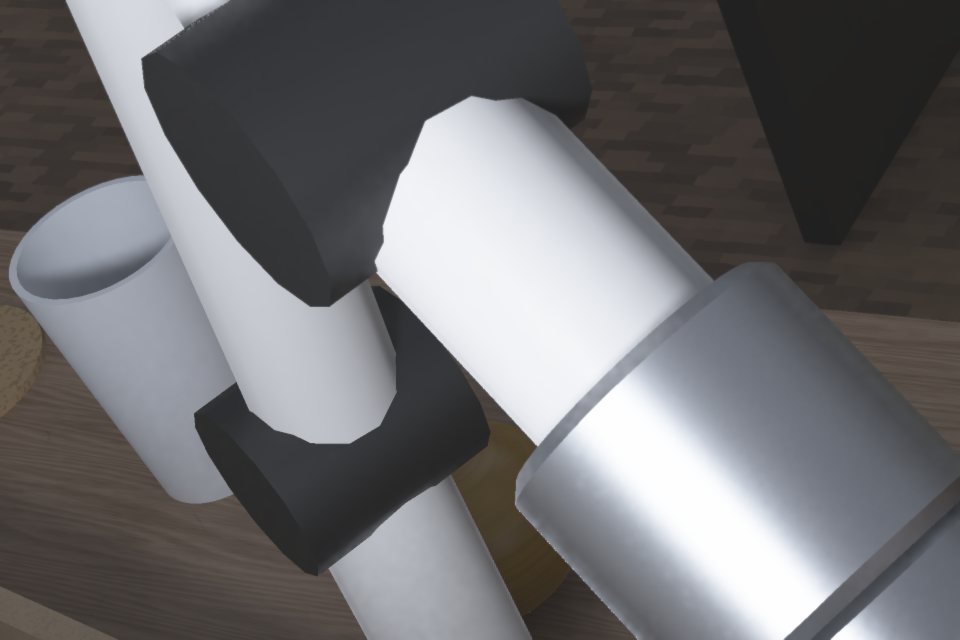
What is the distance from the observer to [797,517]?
17.70 inches

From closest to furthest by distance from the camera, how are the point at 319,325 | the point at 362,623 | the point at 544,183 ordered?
the point at 544,183
the point at 319,325
the point at 362,623

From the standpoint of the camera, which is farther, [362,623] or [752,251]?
[752,251]

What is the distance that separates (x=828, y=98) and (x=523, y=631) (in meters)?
1.751

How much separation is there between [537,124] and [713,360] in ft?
0.182

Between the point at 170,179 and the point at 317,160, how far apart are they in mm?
191

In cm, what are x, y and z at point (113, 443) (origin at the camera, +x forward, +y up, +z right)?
(108.3, -4.8, -14.2)

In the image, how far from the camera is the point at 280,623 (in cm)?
97.0

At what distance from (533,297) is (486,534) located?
427 millimetres

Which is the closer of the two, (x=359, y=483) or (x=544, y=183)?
(x=544, y=183)

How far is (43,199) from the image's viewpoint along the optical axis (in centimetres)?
309.9

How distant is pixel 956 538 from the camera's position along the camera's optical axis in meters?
0.456

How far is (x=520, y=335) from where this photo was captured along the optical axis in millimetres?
471

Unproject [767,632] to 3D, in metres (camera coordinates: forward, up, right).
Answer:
(0.451, -0.050, 0.046)

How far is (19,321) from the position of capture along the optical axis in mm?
1163

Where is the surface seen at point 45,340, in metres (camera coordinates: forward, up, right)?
(1.153, -0.008, -0.179)

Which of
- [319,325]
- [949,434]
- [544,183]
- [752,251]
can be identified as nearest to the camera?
[544,183]

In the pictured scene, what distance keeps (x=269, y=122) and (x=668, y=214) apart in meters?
2.223

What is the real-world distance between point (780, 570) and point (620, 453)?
0.105 ft

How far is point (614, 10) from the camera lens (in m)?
2.982

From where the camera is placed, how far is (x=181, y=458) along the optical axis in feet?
3.339

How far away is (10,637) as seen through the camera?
0.908 meters
